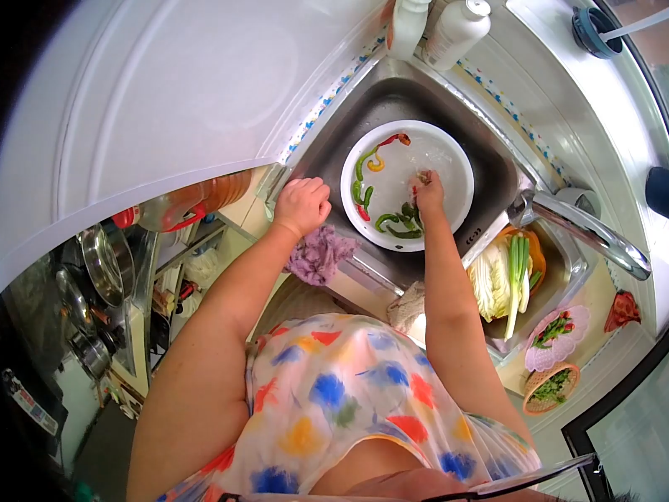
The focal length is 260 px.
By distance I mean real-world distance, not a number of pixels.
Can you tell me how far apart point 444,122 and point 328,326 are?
487mm

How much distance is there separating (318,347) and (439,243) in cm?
30.8

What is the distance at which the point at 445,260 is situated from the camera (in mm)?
442

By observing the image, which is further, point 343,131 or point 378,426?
point 343,131

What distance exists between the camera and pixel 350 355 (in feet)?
0.899

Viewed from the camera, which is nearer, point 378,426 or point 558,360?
point 378,426

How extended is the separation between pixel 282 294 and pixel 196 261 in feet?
2.611

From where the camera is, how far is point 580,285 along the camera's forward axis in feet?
1.528

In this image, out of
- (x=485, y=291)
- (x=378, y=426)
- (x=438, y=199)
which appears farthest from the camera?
(x=485, y=291)

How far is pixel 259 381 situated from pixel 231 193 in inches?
12.26

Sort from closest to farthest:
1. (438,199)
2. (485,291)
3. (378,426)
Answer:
(378,426) → (438,199) → (485,291)

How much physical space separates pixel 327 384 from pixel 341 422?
0.145ft

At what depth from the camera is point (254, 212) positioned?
0.511 metres

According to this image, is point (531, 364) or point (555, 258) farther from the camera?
point (555, 258)

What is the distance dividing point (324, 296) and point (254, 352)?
39.2 cm

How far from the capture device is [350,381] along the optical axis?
253 mm

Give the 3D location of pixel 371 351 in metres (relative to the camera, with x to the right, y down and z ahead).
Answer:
(0.042, 0.122, 0.293)

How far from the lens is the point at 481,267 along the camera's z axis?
1.858 ft

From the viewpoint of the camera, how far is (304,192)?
1.474ft

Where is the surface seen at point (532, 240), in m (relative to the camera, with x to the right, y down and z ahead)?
(0.519, -0.034, 0.532)

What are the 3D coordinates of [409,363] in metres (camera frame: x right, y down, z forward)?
(0.089, 0.139, 0.285)

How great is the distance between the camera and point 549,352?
536mm

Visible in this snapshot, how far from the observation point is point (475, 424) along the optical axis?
19.1cm
